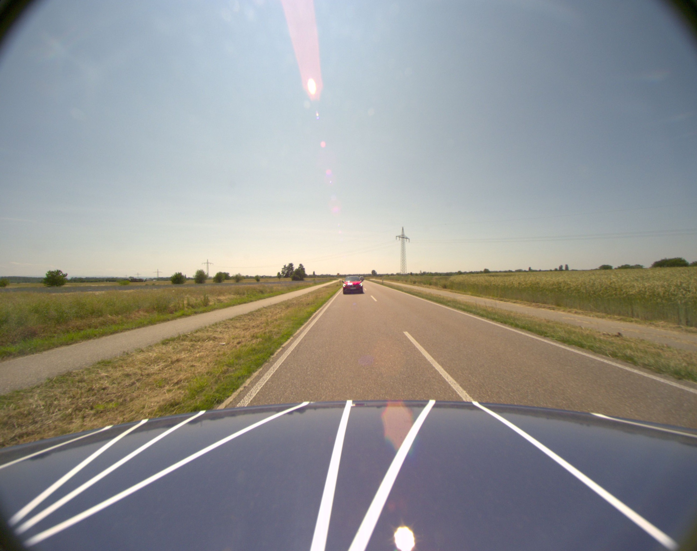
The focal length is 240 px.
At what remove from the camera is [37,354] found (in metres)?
6.29

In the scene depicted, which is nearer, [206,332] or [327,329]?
[327,329]

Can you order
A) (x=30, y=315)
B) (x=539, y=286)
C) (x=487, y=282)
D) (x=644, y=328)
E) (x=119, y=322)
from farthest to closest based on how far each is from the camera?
(x=487, y=282)
(x=539, y=286)
(x=119, y=322)
(x=644, y=328)
(x=30, y=315)

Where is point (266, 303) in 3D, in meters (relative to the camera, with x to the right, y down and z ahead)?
(-6.18, 1.87, 18.02)

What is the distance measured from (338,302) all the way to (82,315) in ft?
37.6

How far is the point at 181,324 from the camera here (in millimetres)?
10390

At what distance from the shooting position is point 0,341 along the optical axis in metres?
6.55

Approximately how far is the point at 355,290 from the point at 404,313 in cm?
1261

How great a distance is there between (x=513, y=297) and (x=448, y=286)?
447 inches

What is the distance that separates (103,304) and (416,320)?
1262cm

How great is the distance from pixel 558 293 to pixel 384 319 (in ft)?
36.2

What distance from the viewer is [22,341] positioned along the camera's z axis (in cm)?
685

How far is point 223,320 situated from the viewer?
439 inches

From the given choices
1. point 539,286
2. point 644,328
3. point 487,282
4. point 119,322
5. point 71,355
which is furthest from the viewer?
point 487,282

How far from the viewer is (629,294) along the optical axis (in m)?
10.0

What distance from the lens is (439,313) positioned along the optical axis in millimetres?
10240

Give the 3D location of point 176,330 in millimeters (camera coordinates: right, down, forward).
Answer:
(-6505, 1947, 9202)

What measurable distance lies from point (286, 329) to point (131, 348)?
423 cm

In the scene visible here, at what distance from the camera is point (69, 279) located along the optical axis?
77.2m

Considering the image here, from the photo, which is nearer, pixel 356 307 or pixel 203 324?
pixel 203 324

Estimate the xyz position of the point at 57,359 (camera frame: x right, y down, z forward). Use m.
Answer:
(-7.31, 2.02, 6.12)

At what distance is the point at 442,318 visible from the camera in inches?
361

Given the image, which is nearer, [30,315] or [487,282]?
[30,315]
